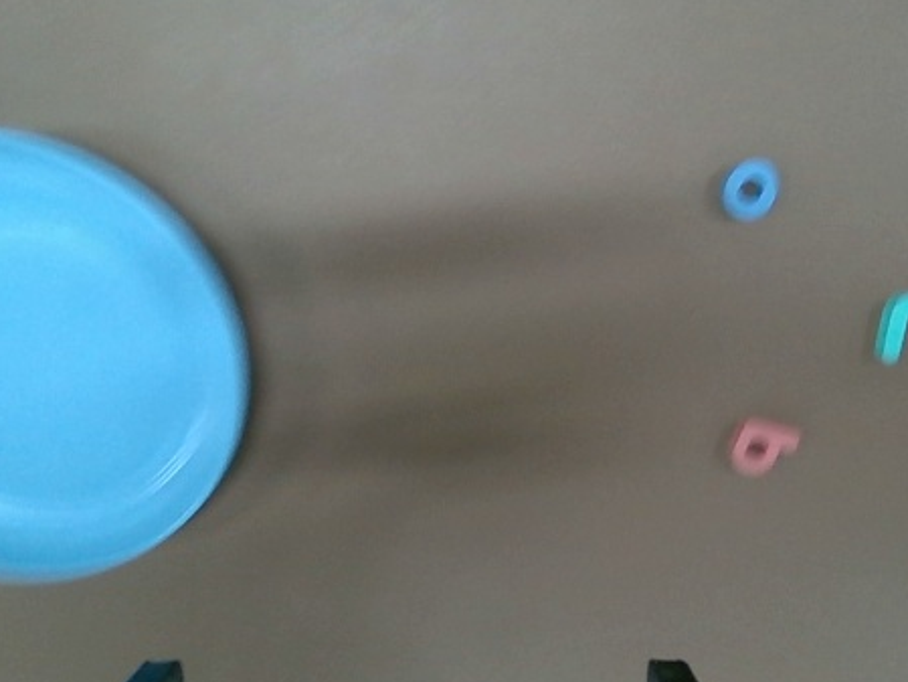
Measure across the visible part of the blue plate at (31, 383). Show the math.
Real span ~ 19.9 cm
Opposite edges: (31, 136), (31, 579)
Span in pixels = 579 - 136 = 443 px
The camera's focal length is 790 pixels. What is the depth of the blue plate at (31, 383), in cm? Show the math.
Distance from the camera = focal length * real span / span in pixels = 790 * 19.9 / 443 = 35.5 cm
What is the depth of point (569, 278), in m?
0.366
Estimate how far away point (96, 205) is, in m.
0.327
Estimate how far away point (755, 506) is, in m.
0.412
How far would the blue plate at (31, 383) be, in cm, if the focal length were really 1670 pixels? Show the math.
Distance from the camera = focal length * real span / span in pixels = 1670 * 19.9 / 443 = 75.0 cm
